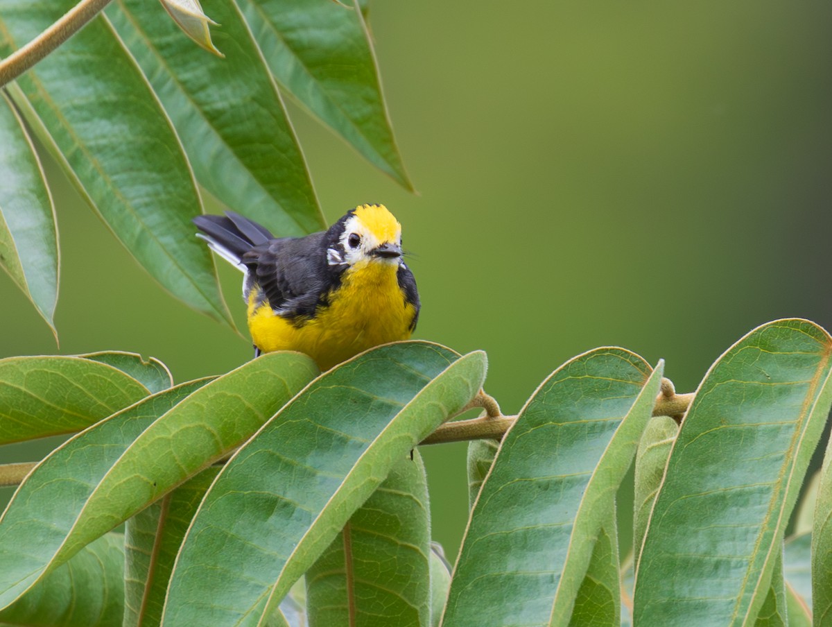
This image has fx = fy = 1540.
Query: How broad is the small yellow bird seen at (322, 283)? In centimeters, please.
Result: 5.6
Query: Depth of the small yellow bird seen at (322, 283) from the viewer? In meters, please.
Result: 0.571
